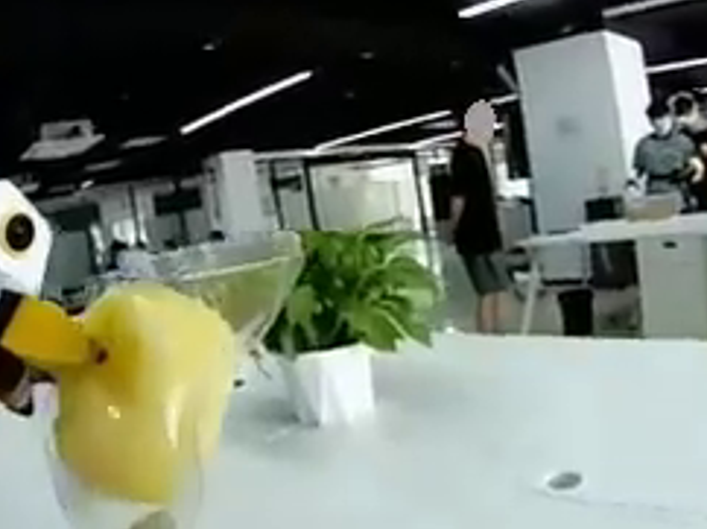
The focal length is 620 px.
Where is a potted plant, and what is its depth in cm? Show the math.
Location: (363, 296)
Edge pixels: (319, 423), (385, 230)
Apparent size = sqrt((385 - 319)^2 + (423 - 230)^2) = 204 px
True size: about 32.5 cm
Distance = focal length * true size / apparent size = 620 * 32.5 / 204 = 98.8 cm
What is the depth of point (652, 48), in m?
5.421
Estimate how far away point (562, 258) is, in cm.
480.7
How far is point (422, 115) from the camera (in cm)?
576.0
